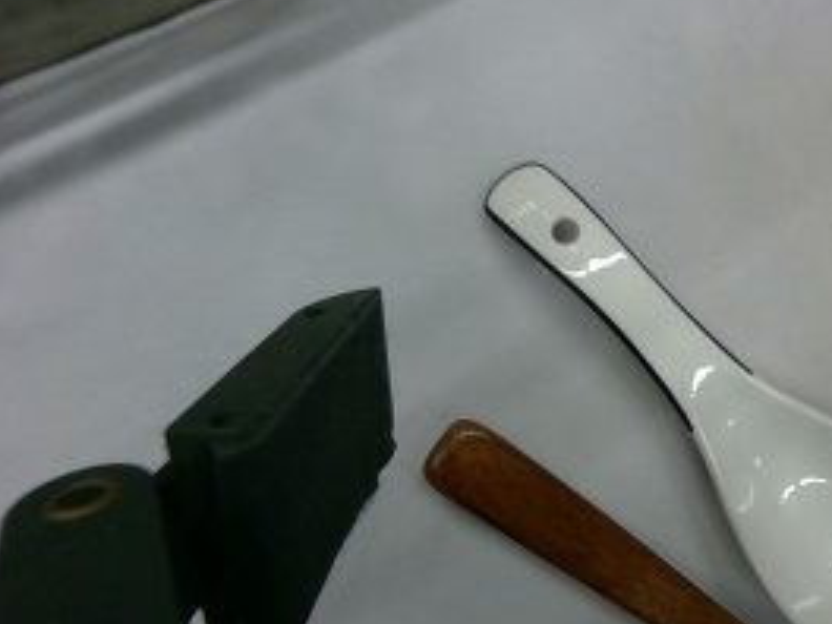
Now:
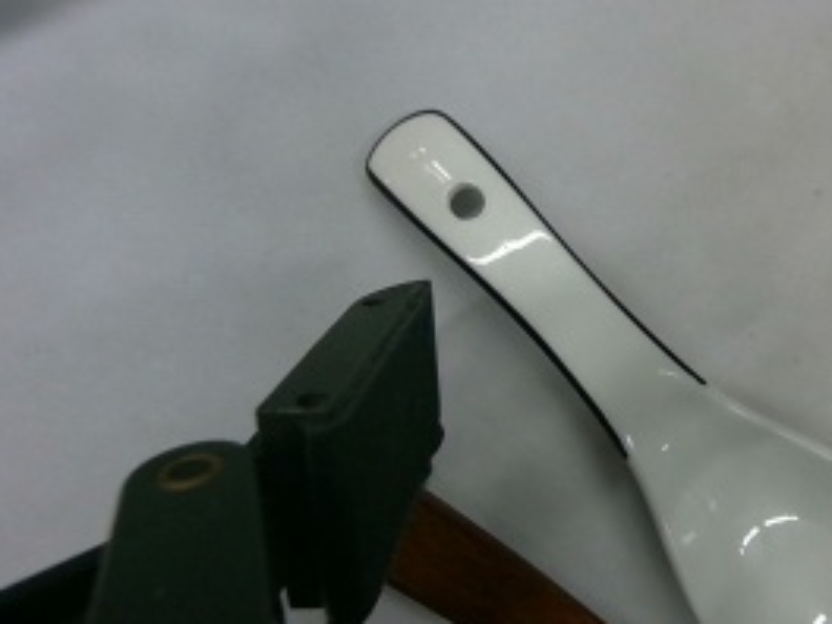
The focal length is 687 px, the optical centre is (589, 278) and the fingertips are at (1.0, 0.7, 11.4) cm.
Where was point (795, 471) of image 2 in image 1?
[825, 446]
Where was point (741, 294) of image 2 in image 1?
[777, 305]
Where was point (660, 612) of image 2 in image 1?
[722, 566]
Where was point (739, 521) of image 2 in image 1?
[784, 489]
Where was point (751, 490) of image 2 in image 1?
[793, 463]
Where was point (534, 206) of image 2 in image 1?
[616, 234]
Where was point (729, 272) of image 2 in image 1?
[767, 288]
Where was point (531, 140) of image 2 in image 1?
[610, 184]
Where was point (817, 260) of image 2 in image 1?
out of view
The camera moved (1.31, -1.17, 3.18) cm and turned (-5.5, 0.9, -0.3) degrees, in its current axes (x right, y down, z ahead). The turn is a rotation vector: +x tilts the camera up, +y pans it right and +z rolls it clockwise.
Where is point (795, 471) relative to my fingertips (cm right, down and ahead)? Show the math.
In image 1: (825, 446)
Lens distortion: small
Without the rotation = (825, 446) rotated by (5.5, -0.9, 0.3) degrees = (808, 378)
Shift in y = 378 - 471 = -93 px
Pixels from centre = 378 - 278 = 100 px
Depth = (focal length * move down - pixels from centre * move ahead) / shift = (687 * (-1.17) - 100 * 3.18) / (-93) = (-803.79 - 318) / (-93) = -1121.79 / (-93) = 12.1 cm
Right of the camera = (x - centre x) * depth / focal length = (795 - 589) * 12.1 / 687 = 3.6 cm
Down from the camera = (y - centre y) * depth / focal length = (471 - 278) * 12.1 / 687 = 3.4 cm
From the fingertips = (right, down, depth) - fingertips = (3.6, 3.4, 12.1) - (1.0, 0.7, 11.4) = (2.6, 2.7, 0.7) cm
Would the fingertips close on that exact spot? no
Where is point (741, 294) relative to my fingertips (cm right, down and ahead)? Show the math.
In image 1: (777, 305)
Lens distortion: small
Without the rotation = (777, 305) rotated by (5.5, -0.9, 0.3) degrees = (766, 240)
Shift in y = 240 - 294 = -54 px
Pixels from centre = 240 - 278 = -38 px
Depth = (focal length * move down - pixels from centre * move ahead) / shift = (687 * (-1.17) - (-38) * 3.18) / (-54) = (-803.79 - (-120.84)) / (-54) = -682.95 / (-54) = 12.6 cm
Right of the camera = (x - centre x) * depth / focal length = (741 - 589) * 12.6 / 687 = 2.8 cm
Down from the camera = (y - centre y) * depth / focal length = (294 - 278) * 12.6 / 687 = 0.3 cm
From the fingertips = (right, down, depth) - fingertips = (2.8, 0.3, 12.6) - (1.0, 0.7, 11.4) = (1.8, -0.4, 1.2) cm
Would the fingertips close on that exact spot? maybe
